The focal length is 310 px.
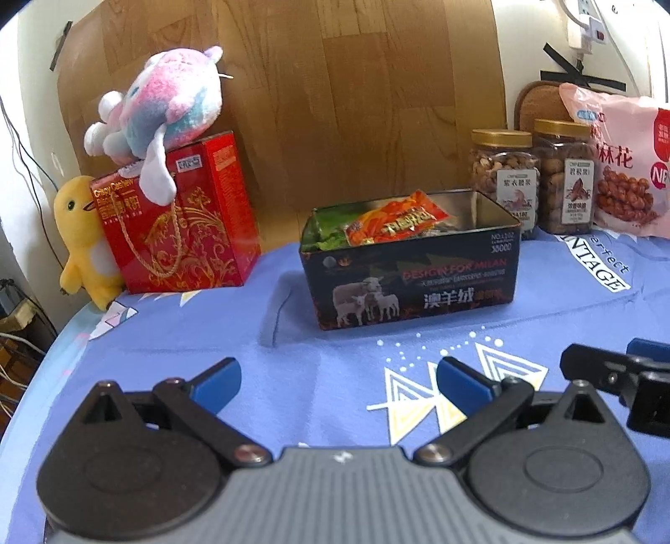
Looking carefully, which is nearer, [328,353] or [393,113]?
[328,353]

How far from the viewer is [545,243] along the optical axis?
1.133 feet

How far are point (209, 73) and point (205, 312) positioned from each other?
11.48 inches

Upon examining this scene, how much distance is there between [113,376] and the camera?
269mm

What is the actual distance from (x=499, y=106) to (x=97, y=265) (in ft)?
2.159

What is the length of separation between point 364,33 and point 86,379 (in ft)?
1.852

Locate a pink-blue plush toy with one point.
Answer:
(163, 113)

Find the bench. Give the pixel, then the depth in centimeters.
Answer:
[175, 335], 31.4 centimeters

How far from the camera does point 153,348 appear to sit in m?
0.299

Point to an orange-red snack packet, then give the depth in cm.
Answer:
[395,221], 27.1 cm

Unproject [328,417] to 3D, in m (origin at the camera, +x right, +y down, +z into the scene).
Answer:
(-0.010, 0.094, 0.211)

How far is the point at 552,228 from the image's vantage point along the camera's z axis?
1.185 feet

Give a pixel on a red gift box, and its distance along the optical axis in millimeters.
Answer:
[179, 221], 341 millimeters

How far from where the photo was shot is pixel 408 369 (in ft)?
0.775

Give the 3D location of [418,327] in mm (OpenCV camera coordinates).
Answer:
(67, 36, 270)

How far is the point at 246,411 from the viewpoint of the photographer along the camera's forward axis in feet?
0.736

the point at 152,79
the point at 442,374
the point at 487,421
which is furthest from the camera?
the point at 152,79

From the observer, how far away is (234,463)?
0.179ft

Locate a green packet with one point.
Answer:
(336, 240)

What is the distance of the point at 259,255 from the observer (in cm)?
45.6

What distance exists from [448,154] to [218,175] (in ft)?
1.056

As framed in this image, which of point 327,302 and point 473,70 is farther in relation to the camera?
point 473,70
